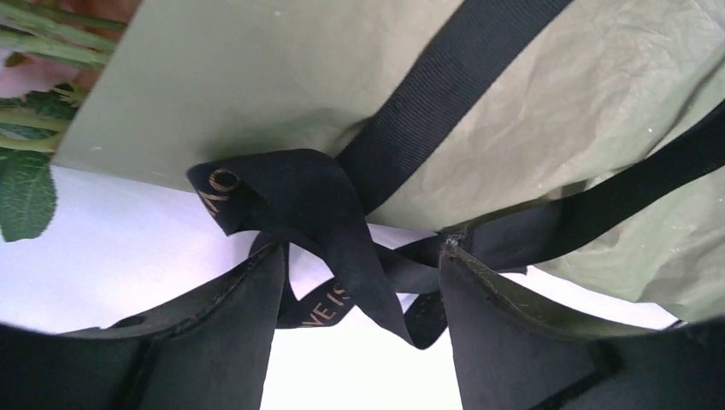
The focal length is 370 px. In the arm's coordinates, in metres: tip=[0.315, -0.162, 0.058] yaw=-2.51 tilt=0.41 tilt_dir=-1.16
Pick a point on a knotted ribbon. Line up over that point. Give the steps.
Knotted ribbon: at (316, 205)
Where the gripper would land: (360, 250)
Offset right in the picture ≈ -0.015 m
Offset up in the picture ≈ 0.025 m
Picture right, in the arm's axes = (cos(yaw), sin(yaw)) = (cos(-2.51), sin(-2.51)) = (-0.807, -0.590)
Picture up, in the arm's axes = (-sin(yaw), cos(yaw)) = (0.590, -0.807)
Move = offset right × picture right + offset up × picture up = -0.015 × (-0.807, -0.590) + 0.025 × (0.590, -0.807) = (0.027, -0.011) m
New position = tip + move = (0.315, -0.162) + (0.027, -0.011) = (0.342, -0.173) m
Distance to move = √(0.027² + (-0.011)²) = 0.029 m
Lined up before moving (within 0.02 m)? 0.029 ≥ 0.02, so no
